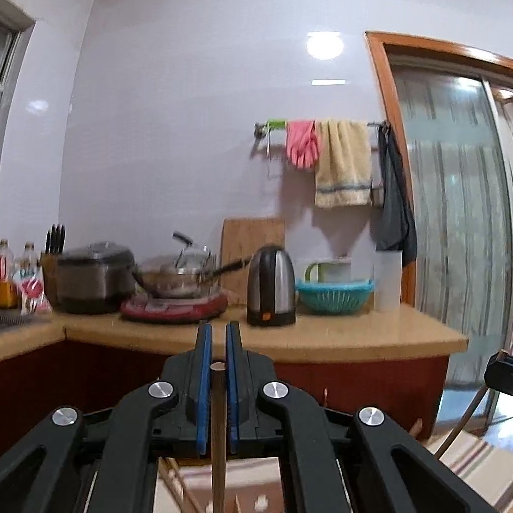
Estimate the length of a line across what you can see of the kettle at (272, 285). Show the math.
Physical size ≈ 13.6 cm
Edges: (248, 285), (294, 285)
Size in the image = 294 − 248 = 46 px
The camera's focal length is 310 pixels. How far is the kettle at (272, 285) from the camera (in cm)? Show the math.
Depth = focal length × physical size / size in the image = 310 × 13.6 / 46 = 91.7 cm
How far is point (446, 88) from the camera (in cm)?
120.9
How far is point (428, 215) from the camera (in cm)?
129.8
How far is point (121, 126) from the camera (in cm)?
146.5
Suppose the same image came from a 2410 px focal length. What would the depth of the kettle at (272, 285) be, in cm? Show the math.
Depth = focal length × physical size / size in the image = 2410 × 13.6 / 46 = 712.5 cm
